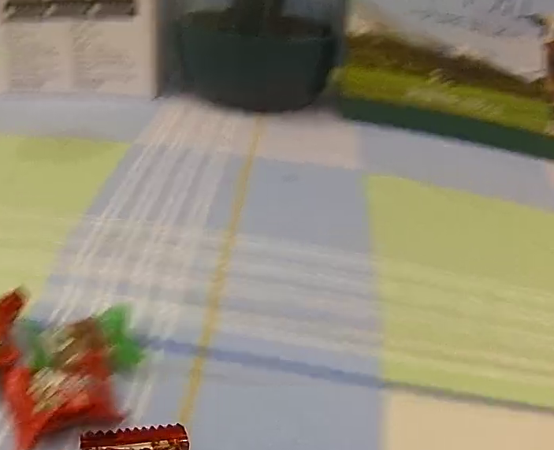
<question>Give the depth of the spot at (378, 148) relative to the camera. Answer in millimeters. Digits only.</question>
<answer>399</answer>
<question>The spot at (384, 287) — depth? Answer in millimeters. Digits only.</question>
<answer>267</answer>
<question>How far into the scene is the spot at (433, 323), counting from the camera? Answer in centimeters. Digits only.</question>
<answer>24.9</answer>
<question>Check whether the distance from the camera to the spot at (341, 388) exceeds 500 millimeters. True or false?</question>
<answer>false</answer>
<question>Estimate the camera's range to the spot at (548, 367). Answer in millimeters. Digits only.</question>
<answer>234</answer>
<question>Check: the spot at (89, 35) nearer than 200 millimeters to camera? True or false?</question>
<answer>false</answer>
